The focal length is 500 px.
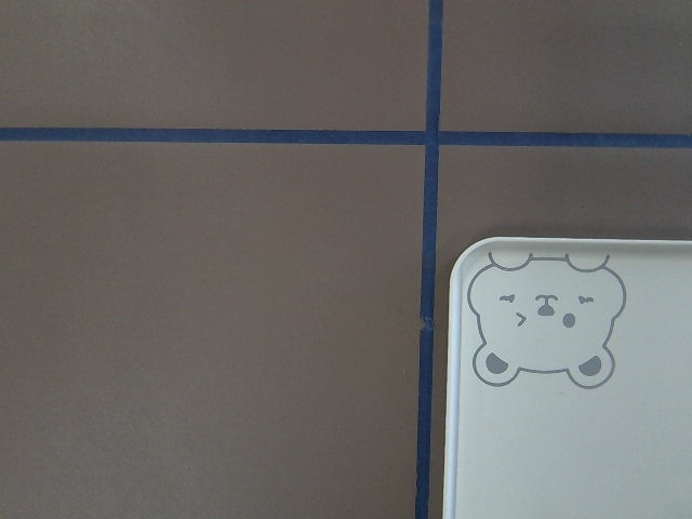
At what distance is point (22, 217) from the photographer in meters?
0.38

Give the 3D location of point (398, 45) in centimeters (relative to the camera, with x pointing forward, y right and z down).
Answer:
(36.1, 3.7, -15.6)

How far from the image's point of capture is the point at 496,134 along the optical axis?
1.189ft

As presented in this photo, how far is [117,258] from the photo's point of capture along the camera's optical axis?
14.95 inches

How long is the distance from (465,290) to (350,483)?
0.560 ft

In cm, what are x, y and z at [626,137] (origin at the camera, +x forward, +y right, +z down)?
(35.9, 20.0, -8.9)

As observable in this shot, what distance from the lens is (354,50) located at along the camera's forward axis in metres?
0.36

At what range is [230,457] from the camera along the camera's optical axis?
1.264ft

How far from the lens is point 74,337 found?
15.15 inches

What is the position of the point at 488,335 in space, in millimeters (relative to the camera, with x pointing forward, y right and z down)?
(369, 104, 54)

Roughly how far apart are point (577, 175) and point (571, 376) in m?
0.15

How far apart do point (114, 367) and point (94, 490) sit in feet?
0.33

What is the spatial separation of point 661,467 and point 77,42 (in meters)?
0.54

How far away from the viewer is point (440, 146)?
365 mm

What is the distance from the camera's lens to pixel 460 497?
376 mm

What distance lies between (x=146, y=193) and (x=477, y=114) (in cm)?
25.0

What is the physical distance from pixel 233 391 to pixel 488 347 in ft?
0.64

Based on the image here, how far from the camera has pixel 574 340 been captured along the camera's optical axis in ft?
1.21
